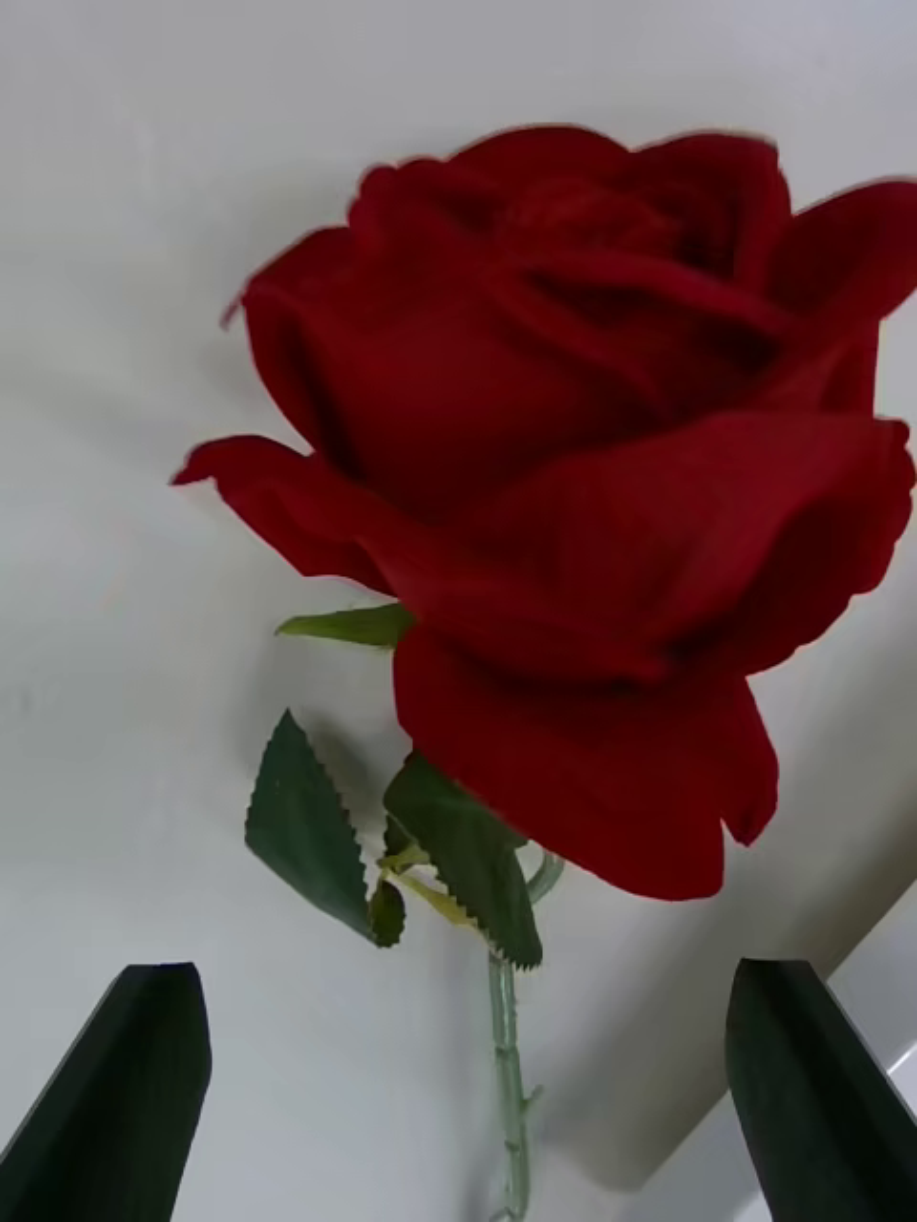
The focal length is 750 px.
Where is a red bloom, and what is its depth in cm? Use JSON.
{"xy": [581, 503], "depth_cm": 7.1}
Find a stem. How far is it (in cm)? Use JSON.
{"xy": [514, 1104], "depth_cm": 20.2}
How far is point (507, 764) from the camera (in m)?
0.082
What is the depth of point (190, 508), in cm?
13.2
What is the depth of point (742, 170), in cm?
7.8
